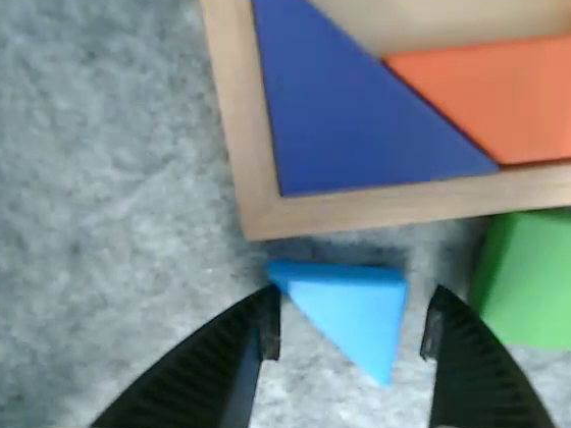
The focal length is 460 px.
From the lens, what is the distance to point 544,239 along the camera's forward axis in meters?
0.106

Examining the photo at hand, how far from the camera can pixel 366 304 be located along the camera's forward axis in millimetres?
114

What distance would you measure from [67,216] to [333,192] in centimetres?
6.4

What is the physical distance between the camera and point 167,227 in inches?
4.52

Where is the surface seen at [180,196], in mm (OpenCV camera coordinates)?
(-25, -4, 112)

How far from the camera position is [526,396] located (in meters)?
0.082

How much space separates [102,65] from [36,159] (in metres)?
0.027

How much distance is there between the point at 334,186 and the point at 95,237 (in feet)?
0.198

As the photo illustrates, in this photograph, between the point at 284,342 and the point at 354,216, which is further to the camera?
the point at 284,342

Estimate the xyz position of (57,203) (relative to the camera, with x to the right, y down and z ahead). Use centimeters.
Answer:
(-5.4, -0.3, 11.3)

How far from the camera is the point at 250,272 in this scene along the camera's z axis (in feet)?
0.392

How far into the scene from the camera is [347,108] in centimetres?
9.4

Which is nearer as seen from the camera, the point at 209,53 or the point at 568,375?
the point at 209,53

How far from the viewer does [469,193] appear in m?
0.102

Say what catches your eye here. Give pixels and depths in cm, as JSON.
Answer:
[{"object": "green square", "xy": [544, 275], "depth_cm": 10.9}, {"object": "light blue triangle", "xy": [353, 311], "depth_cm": 11.5}, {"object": "desk", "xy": [75, 173], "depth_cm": 11.0}, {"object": "tray", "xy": [381, 206], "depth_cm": 10.3}]

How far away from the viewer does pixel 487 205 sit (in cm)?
10.3

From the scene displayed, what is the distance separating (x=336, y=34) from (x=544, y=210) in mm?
65
